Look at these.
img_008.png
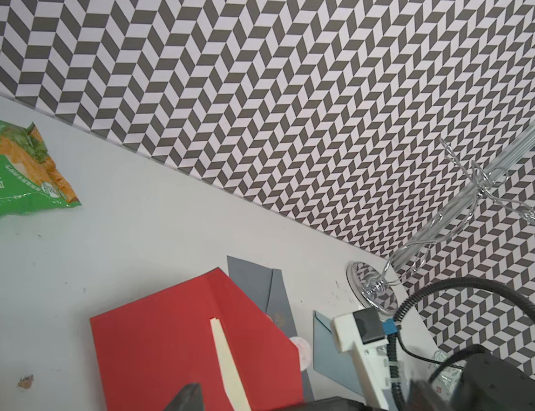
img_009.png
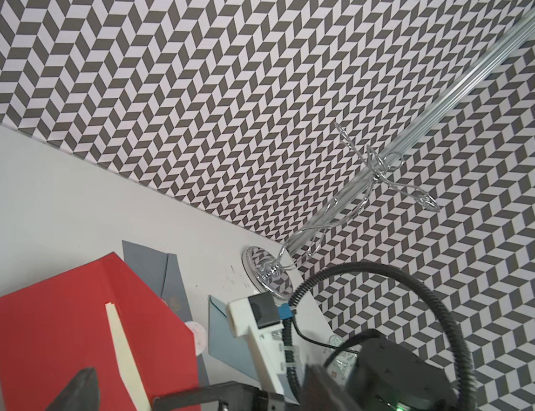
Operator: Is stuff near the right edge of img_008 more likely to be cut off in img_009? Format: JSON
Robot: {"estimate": "no"}
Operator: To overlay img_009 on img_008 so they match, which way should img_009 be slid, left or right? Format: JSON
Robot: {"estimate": "right"}
